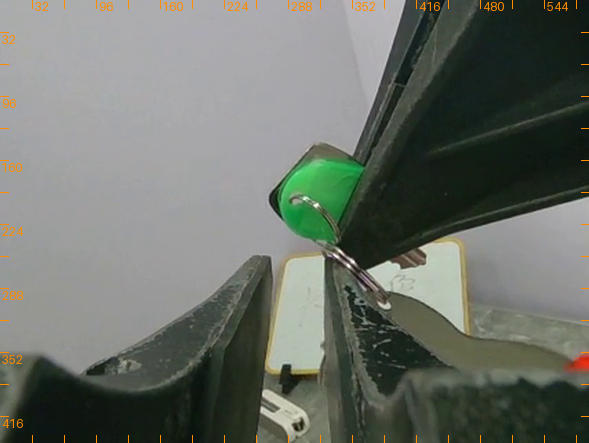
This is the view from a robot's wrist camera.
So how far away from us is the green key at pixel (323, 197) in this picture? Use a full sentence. The range from the camera to the green key at pixel (323, 197) is 5.4 inches.
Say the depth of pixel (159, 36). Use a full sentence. The camera sees pixel (159, 36) at a depth of 28.9 inches.
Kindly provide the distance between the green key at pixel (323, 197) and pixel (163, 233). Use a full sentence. The vector from the green key at pixel (323, 197) to pixel (163, 233) has a length of 25.9 inches.
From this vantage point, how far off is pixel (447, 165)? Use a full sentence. The camera sees pixel (447, 165) at a depth of 5.2 inches.
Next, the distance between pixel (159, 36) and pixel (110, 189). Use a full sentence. The estimated distance from pixel (110, 189) to pixel (159, 36) is 8.6 inches.
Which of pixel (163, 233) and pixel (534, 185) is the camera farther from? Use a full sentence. In this photo, of pixel (163, 233) and pixel (534, 185), the more distant one is pixel (163, 233).
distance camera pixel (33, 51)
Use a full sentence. The camera depth at pixel (33, 51) is 25.3 inches.
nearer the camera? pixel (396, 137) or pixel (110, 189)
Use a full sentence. Between pixel (396, 137) and pixel (110, 189), the one that comes first in depth is pixel (396, 137).
